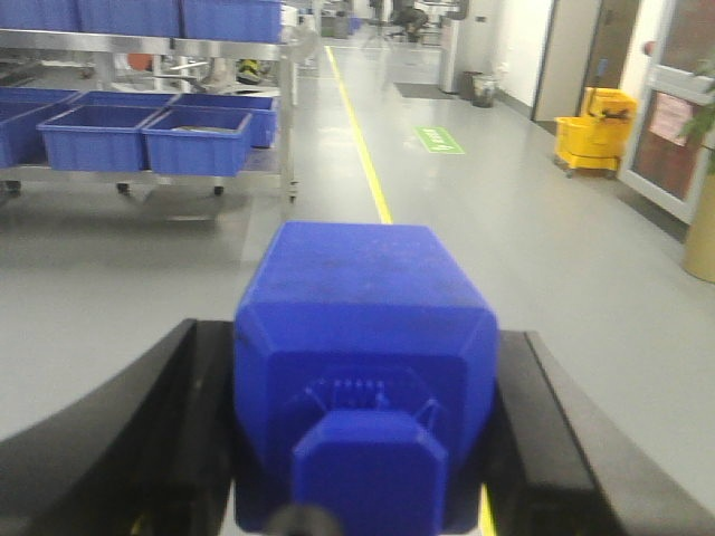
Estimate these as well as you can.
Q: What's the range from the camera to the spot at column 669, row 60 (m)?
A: roughly 2.86 m
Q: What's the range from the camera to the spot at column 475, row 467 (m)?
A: roughly 0.09 m
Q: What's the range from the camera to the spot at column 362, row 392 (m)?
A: roughly 0.08 m
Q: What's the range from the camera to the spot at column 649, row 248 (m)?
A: roughly 2.61 m
